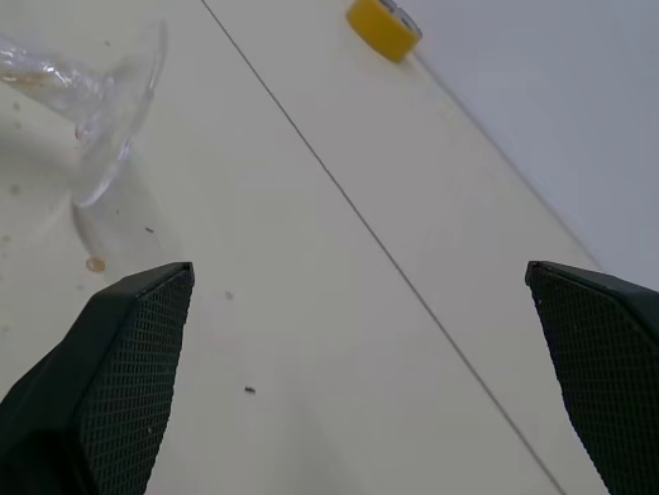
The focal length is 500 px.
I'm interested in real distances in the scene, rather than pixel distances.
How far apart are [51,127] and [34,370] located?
172mm

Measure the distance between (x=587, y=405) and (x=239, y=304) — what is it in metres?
0.153

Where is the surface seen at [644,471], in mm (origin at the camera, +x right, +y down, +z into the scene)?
(44, 32, 72)

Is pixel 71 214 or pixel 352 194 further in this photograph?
pixel 352 194

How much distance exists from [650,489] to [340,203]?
0.264m

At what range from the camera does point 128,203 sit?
207 mm

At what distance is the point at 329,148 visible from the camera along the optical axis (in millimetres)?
358

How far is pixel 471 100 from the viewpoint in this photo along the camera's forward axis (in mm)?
611

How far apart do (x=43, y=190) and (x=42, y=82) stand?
0.187ft

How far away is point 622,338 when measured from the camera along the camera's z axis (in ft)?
0.243

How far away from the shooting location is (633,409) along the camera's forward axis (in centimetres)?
7.4

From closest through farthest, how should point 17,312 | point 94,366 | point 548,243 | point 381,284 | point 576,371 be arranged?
1. point 94,366
2. point 576,371
3. point 17,312
4. point 381,284
5. point 548,243

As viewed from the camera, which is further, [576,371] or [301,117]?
[301,117]

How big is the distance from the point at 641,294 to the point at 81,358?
81mm

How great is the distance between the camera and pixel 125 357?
0.229 feet

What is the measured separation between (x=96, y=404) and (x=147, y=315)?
0.064 feet

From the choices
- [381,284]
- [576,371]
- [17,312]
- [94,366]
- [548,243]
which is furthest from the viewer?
[548,243]

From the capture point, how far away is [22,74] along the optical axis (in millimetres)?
203

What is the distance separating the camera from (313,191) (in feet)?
1.017

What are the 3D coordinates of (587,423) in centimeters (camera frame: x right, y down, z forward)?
(4.4, 3.0, 8.6)

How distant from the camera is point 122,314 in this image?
0.236 feet

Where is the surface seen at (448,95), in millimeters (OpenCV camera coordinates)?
(151, -193, 627)

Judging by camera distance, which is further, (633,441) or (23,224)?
(23,224)
